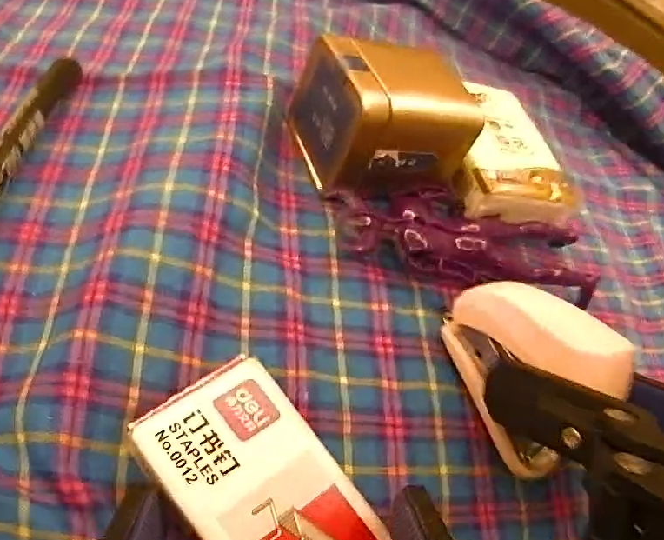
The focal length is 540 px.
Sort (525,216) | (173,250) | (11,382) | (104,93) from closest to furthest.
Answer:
(11,382) → (173,250) → (104,93) → (525,216)

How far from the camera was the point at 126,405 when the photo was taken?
0.123m

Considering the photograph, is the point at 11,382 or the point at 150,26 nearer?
the point at 11,382

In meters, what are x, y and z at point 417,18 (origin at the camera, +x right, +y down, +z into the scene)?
(0.058, -0.164, 0.318)

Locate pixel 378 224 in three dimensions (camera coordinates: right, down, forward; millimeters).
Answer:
(15, -15, 178)

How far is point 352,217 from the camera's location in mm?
174

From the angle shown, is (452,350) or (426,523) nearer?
(426,523)

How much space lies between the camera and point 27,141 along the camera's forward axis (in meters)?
0.156

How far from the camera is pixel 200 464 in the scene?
0.110 m

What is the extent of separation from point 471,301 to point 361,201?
5.0 centimetres

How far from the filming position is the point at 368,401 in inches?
5.99

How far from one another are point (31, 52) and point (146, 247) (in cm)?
13.1

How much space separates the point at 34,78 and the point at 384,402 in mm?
183

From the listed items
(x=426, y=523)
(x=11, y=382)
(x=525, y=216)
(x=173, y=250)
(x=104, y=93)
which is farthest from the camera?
(x=525, y=216)

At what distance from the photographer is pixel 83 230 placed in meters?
0.151

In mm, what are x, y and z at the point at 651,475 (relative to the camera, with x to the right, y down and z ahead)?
(61, 35, 82)

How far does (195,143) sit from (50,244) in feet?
0.193

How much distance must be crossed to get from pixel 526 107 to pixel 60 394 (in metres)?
0.294

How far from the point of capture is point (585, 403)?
0.391ft

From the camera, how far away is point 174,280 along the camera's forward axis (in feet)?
0.474

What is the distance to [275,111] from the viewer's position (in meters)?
0.204

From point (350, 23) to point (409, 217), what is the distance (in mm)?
153

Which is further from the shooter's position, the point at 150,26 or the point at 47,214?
the point at 150,26
